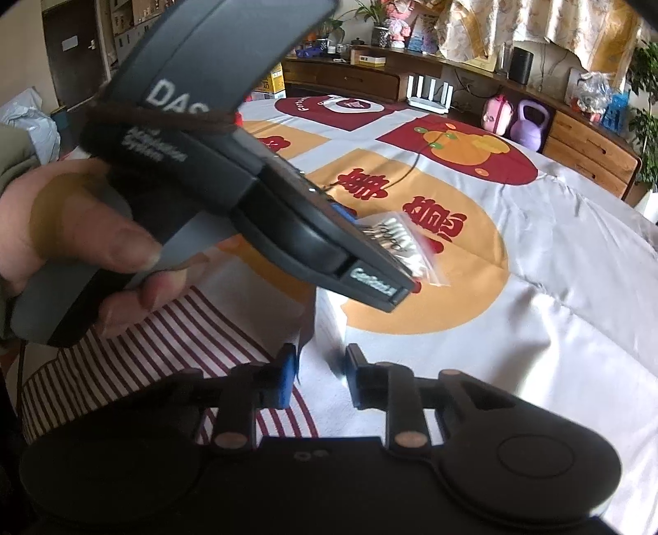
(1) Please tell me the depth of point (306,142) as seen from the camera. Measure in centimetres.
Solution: 35.8
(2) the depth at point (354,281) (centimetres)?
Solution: 10.2
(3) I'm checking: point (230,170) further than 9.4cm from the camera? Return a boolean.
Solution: false
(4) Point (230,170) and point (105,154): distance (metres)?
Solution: 0.034
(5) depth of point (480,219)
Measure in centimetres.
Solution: 26.1
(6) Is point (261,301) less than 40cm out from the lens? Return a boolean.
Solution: true
